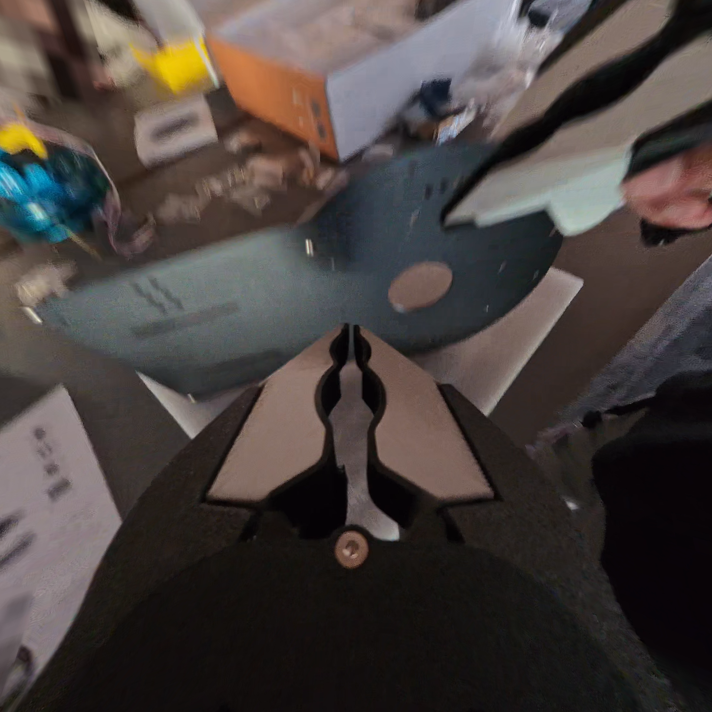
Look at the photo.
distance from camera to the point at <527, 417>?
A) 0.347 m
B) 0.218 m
B) 0.218 m
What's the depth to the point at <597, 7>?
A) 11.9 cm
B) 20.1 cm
A) 11.9 cm
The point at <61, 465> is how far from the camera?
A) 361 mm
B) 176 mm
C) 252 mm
C) 252 mm
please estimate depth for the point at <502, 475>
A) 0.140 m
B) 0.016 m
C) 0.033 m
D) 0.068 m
D) 0.068 m
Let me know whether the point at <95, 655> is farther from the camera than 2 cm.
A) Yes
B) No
A) Yes
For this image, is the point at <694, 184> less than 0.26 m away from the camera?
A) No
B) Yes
B) Yes
